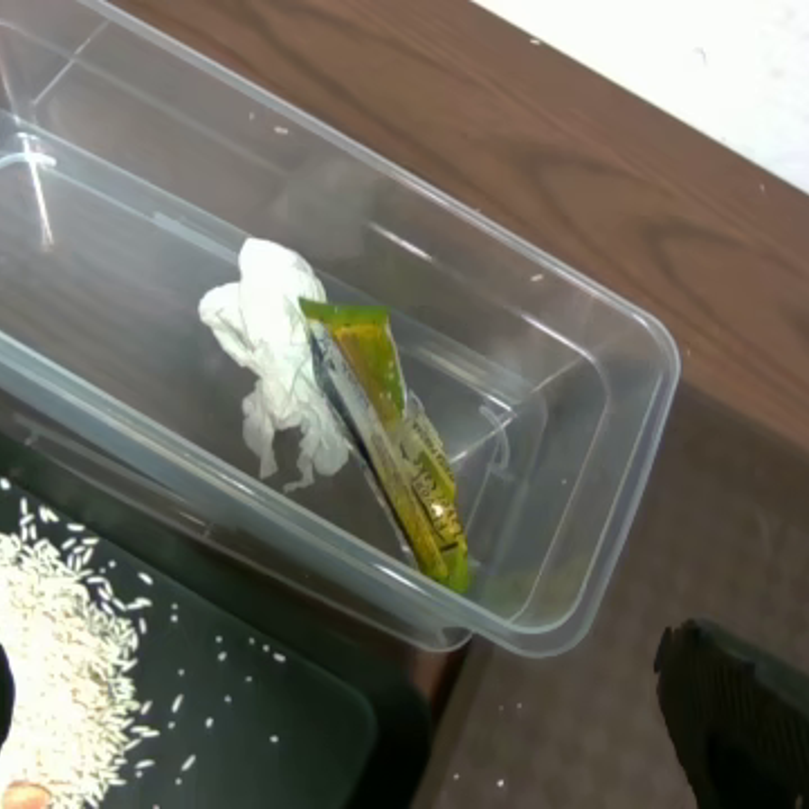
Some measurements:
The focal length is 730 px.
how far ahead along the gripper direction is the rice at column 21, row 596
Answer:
15.3 cm
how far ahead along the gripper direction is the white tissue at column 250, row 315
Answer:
22.6 cm
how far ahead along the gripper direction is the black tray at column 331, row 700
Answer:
14.4 cm
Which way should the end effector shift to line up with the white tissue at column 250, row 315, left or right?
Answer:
left
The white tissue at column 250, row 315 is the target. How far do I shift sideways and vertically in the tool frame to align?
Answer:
left by 3.3 cm, down by 3.0 cm
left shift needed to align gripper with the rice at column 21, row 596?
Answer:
yes
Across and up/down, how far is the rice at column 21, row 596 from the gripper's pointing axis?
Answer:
left by 12.1 cm, down by 12.2 cm
